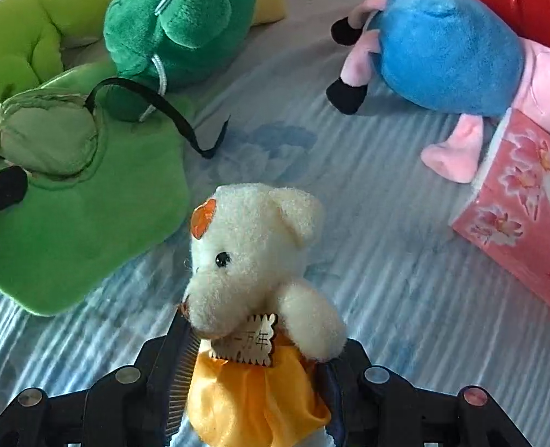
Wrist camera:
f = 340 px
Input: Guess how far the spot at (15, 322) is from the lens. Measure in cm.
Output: Somewhere near 16.3cm.
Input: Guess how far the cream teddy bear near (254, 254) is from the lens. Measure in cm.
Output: Somewhere near 9.9cm.
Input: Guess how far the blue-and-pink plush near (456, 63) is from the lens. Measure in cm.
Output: Somewhere near 15.5cm.
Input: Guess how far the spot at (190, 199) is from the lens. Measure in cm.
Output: Somewhere near 19.7cm.
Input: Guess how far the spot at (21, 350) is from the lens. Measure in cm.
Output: Somewhere near 15.5cm.
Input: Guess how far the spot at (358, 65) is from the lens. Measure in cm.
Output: Somewhere near 18.8cm.
